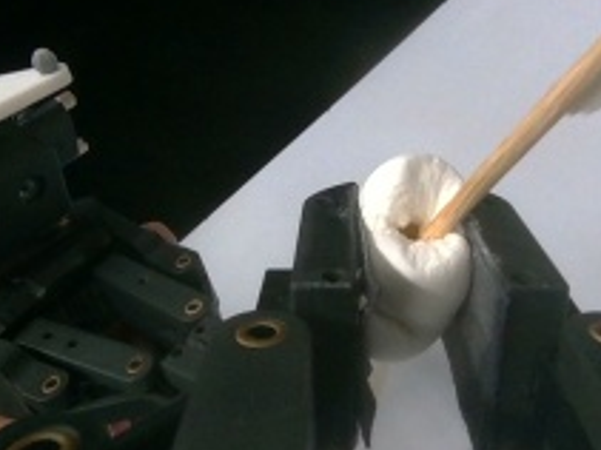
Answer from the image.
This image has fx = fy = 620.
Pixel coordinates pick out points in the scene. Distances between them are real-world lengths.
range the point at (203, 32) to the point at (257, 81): 10.5cm.
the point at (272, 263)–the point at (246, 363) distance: 33.9cm.
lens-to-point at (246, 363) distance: 6.7cm.
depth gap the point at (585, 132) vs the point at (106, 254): 9.5cm.
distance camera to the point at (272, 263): 40.5cm.
